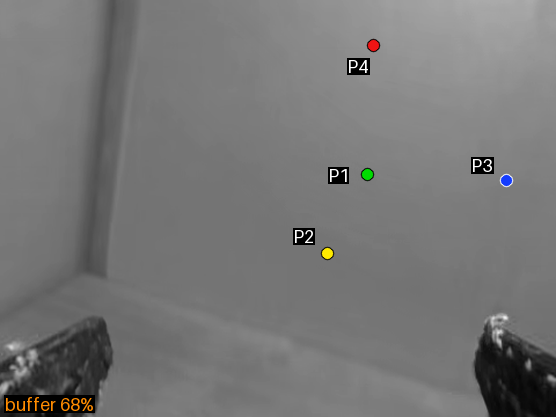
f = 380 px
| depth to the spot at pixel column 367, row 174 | 27.0 in |
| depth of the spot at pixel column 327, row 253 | 29.3 in |
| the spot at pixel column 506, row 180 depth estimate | 24.8 in |
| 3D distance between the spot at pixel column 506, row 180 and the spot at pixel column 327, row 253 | 13.8 in |
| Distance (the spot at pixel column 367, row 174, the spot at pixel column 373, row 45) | 8.7 in |
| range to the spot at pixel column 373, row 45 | 24.7 in |
